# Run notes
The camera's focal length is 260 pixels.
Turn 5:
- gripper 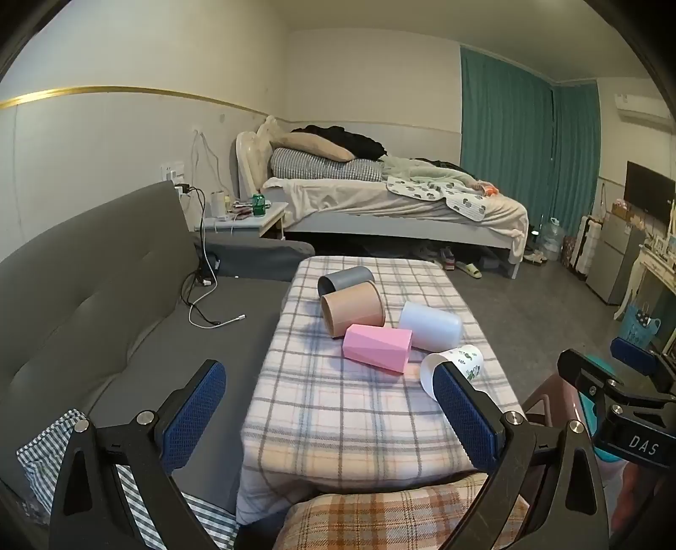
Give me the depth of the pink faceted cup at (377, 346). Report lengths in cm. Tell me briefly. Around 35.7 cm.
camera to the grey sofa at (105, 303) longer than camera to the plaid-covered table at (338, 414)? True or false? true
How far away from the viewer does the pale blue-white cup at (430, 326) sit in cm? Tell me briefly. Depth: 37.9 cm.
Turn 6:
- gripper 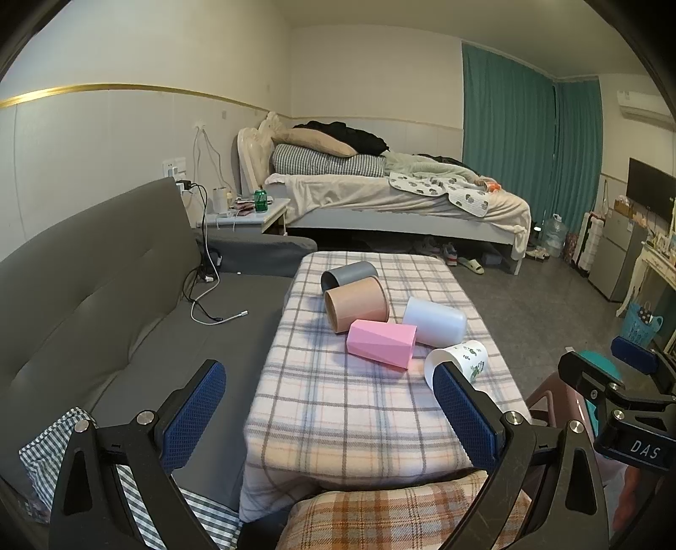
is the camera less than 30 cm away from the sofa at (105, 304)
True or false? false
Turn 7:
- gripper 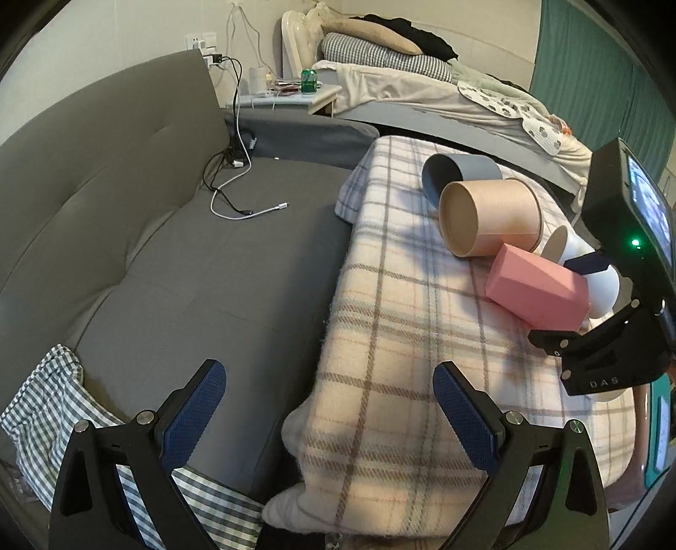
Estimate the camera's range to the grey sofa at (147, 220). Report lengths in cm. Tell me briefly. Around 52.7 cm.
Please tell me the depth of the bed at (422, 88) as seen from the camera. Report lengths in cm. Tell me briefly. The bed at (422, 88) sits about 104.6 cm away.
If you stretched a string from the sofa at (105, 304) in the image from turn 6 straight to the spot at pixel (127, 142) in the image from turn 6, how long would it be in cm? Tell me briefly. Just about 61.9 cm.
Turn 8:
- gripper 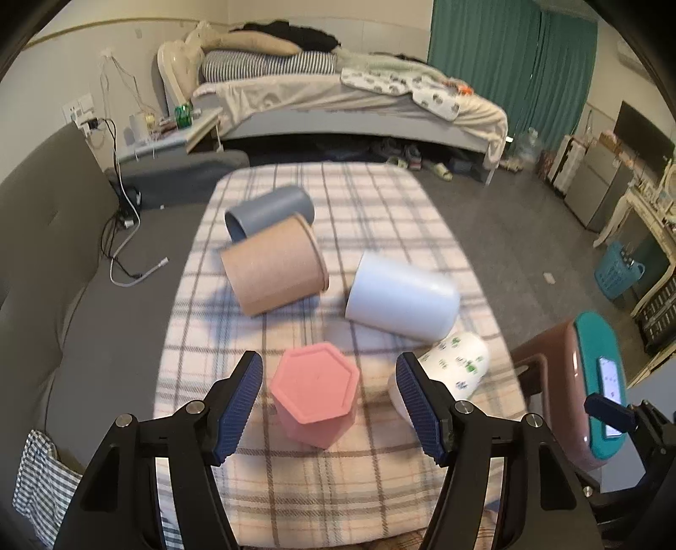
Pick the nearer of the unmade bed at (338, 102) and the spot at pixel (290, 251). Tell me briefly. The spot at pixel (290, 251) is nearer the lens.
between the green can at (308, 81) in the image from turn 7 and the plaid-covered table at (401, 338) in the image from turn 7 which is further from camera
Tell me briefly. Probably the green can.
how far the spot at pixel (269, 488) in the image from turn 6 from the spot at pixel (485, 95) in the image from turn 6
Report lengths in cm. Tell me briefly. Around 391.5 cm.
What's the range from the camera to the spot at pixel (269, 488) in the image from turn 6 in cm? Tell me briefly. The camera is 25.3 cm from the spot at pixel (269, 488) in the image from turn 6.
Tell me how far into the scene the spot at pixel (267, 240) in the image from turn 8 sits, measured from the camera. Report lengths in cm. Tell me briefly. I'd say 23.8 cm.
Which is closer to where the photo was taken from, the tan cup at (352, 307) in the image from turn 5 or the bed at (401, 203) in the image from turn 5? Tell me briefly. The tan cup.
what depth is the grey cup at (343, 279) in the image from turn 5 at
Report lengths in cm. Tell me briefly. I'd estimate 49.6 cm.
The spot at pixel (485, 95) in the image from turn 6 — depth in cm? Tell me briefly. Its depth is about 215.8 cm.
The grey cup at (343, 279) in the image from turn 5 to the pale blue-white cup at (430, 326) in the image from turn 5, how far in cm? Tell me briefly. Close to 19.0 cm.
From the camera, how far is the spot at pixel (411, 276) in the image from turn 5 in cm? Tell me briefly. The spot at pixel (411, 276) in the image from turn 5 sits about 64.6 cm away.
